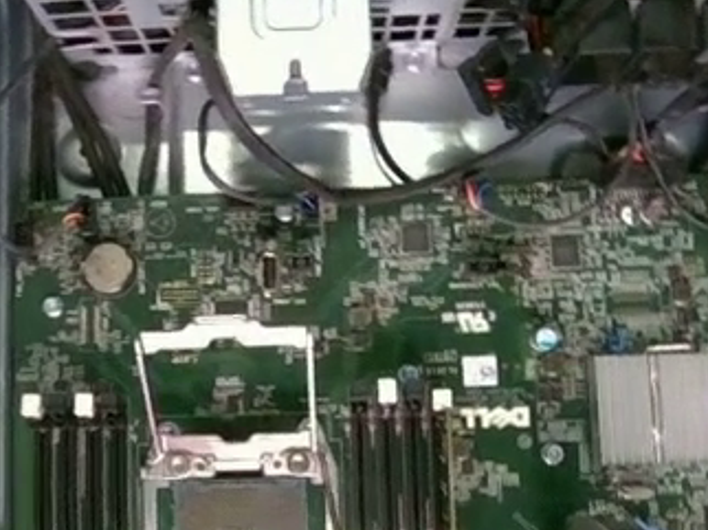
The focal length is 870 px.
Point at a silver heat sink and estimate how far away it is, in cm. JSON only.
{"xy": [654, 407], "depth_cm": 32.7}
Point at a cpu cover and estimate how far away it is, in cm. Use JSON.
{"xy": [227, 374], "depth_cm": 34.4}
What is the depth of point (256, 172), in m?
0.36
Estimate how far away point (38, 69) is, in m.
0.37
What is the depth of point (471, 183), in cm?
33.0
